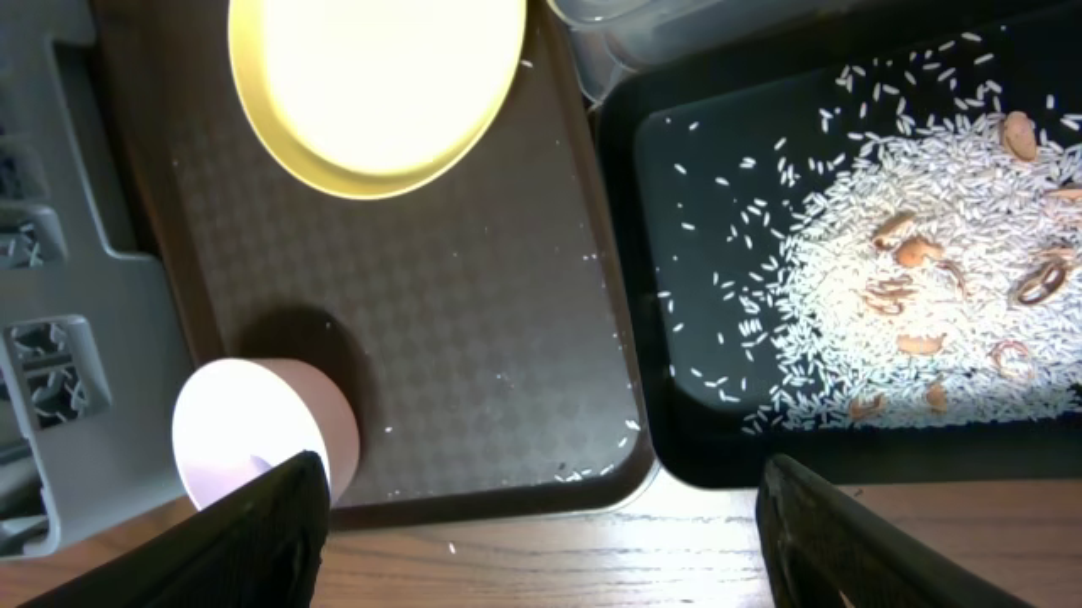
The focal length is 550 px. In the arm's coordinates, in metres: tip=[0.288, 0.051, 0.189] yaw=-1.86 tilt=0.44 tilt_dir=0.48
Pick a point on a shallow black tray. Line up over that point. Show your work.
Shallow black tray: pixel (749, 90)
Spot straight below the gripper: (659, 329)
Error right in the picture ≈ 0.039 m
Error up in the picture ≈ 0.114 m
Picture right, in the arm's axes = (cos(yaw), sin(yaw)) = (cos(-1.86), sin(-1.86)) = (-0.285, -0.958)
Picture up, in the arm's axes = (-sin(yaw), cos(yaw)) = (0.958, -0.285)
Move = error right * picture right + error up * picture up = 0.039 * (-0.285, -0.958) + 0.114 * (0.958, -0.285) = (0.098, -0.070) m
Goal = tip + move = (0.288, 0.051) + (0.098, -0.070) = (0.386, -0.019) m
Distance to move = sqrt(0.098^2 + (-0.070)^2) = 0.120 m
Lined up already (within 0.02 m)? 0.120 >= 0.02, so no
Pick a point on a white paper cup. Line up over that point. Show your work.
White paper cup: pixel (264, 411)
Spot straight below the gripper: (659, 329)
Error right in the picture ≈ -0.253 m
Error up in the picture ≈ -0.069 m
Picture right, in the arm's axes = (cos(yaw), sin(yaw)) = (cos(-1.86), sin(-1.86)) = (-0.285, -0.958)
Picture up, in the arm's axes = (-sin(yaw), cos(yaw)) = (0.958, -0.285)
Move = error right * picture right + error up * picture up = -0.253 * (-0.285, -0.958) + (-0.069) * (0.958, -0.285) = (0.006, 0.262) m
Goal = tip + move = (0.288, 0.051) + (0.006, 0.262) = (0.294, 0.313) m
Distance to move = sqrt(0.006^2 + 0.262^2) = 0.262 m
Lined up already (within 0.02 m)? 0.262 >= 0.02, so no
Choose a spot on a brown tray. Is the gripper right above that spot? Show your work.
Brown tray: pixel (442, 293)
Spot straight below the gripper: (659, 329)
Error right in the picture ≈ -0.123 m
Error up in the picture ≈ 0.013 m
Picture right, in the arm's axes = (cos(yaw), sin(yaw)) = (cos(-1.86), sin(-1.86)) = (-0.285, -0.958)
Picture up, in the arm's axes = (-sin(yaw), cos(yaw)) = (0.958, -0.285)
Move = error right * picture right + error up * picture up = -0.123 * (-0.285, -0.958) + 0.013 * (0.958, -0.285) = (0.048, 0.114) m
Goal = tip + move = (0.288, 0.051) + (0.048, 0.114) = (0.336, 0.165) m
Distance to move = sqrt(0.048^2 + 0.114^2) = 0.124 m
Lined up (within 0.02 m)? 0.124 >= 0.02, so no
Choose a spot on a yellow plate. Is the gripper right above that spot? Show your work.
Yellow plate: pixel (374, 78)
Spot straight below the gripper: (659, 329)
Error right in the picture ≈ -0.162 m
Error up in the picture ≈ 0.135 m
Picture right, in the arm's axes = (cos(yaw), sin(yaw)) = (cos(-1.86), sin(-1.86)) = (-0.285, -0.958)
Picture up, in the arm's axes = (-sin(yaw), cos(yaw)) = (0.958, -0.285)
Move = error right * picture right + error up * picture up = -0.162 * (-0.285, -0.958) + 0.135 * (0.958, -0.285) = (0.175, 0.117) m
Goal = tip + move = (0.288, 0.051) + (0.175, 0.117) = (0.463, 0.168) m
Distance to move = sqrt(0.175^2 + 0.117^2) = 0.211 m
Lined up (within 0.02 m)? 0.211 >= 0.02, so no
